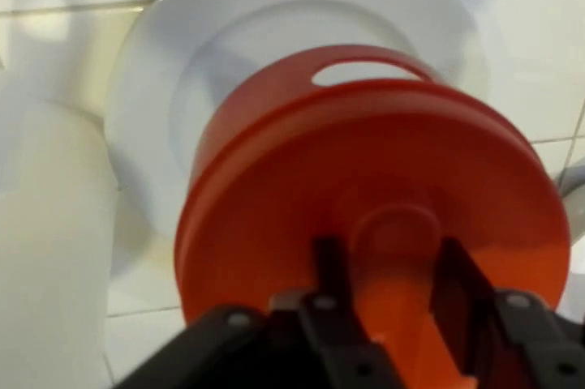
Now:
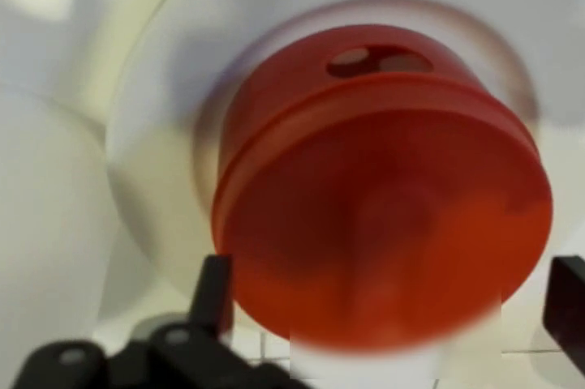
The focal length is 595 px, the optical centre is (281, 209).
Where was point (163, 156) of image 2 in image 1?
[149, 135]
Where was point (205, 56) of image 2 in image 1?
[173, 56]
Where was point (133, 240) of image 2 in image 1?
[131, 206]
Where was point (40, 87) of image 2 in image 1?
[49, 92]
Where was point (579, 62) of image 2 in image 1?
[450, 34]
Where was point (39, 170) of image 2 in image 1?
[60, 151]
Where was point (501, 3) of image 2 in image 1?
out of view
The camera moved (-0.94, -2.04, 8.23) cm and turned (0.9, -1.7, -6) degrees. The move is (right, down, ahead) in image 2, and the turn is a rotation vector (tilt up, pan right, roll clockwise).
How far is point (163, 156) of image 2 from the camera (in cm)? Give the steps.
In image 1: (149, 135)
Lens distortion: small
Without the rotation = (149, 135) rotated by (-0.9, 1.7, 6) degrees = (175, 133)
Parallax in y = 133 − 156 = -23 px
Pixels from centre = 133 − 209 = -76 px
Depth = (focal length × move down − pixels from centre × move ahead) / parallax = (595 × (-2.04) − (-76) × 8.23) / (-23) = (-1213.8 − (-625.48)) / (-23) = -588.32 / (-23) = 25.6 cm
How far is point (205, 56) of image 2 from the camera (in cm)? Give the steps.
In image 1: (173, 56)
Lens distortion: small
Without the rotation = (173, 56) rotated by (-0.9, 1.7, 6) degrees = (207, 57)
Parallax in x = 207 − 205 = 2 px, too small to triangulate
Depth by eye ≈ 22.7 cm
